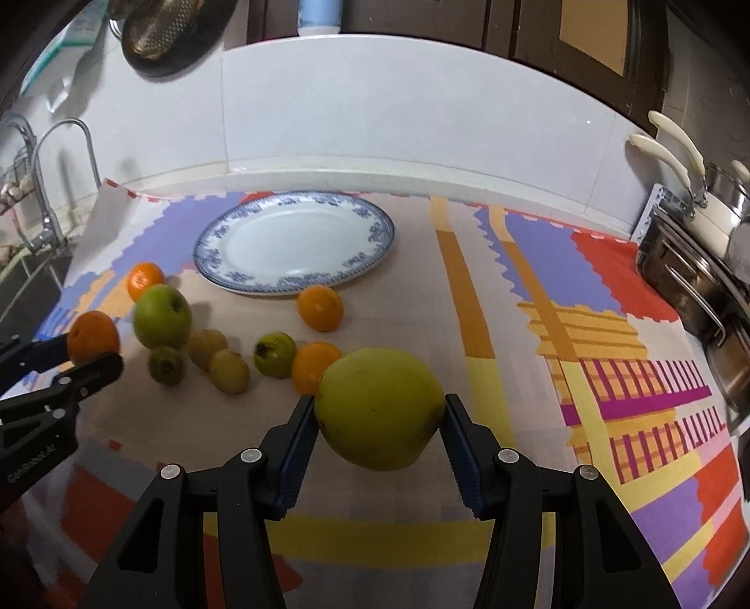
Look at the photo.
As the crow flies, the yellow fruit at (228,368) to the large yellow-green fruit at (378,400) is 0.11 meters.
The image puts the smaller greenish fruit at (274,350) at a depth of 0.16 meters.
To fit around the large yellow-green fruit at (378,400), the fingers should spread 0.04 meters.
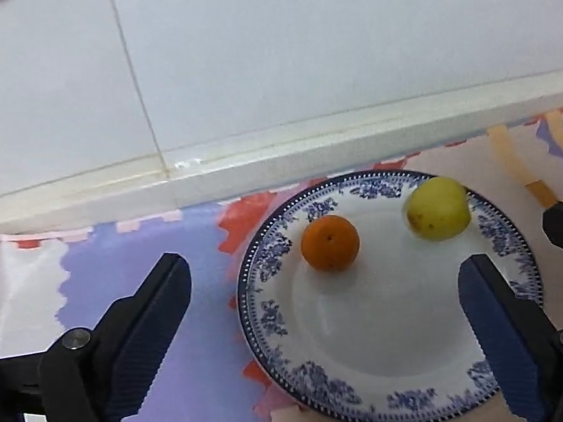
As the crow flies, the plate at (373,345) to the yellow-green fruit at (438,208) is 0.11 meters.
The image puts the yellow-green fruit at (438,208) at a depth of 0.27 meters.
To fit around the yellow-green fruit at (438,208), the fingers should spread 0.05 meters.
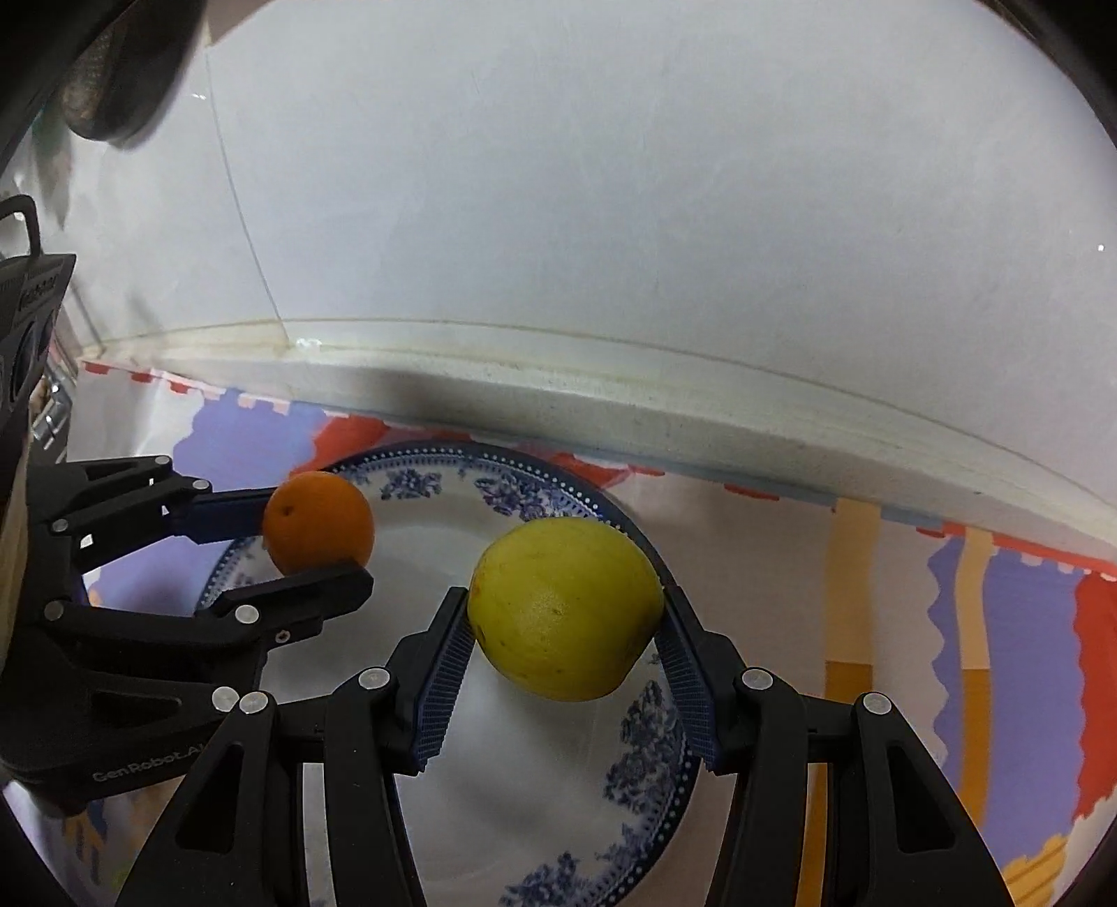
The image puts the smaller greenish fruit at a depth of 0.09 meters.
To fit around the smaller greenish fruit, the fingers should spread 0.04 meters.
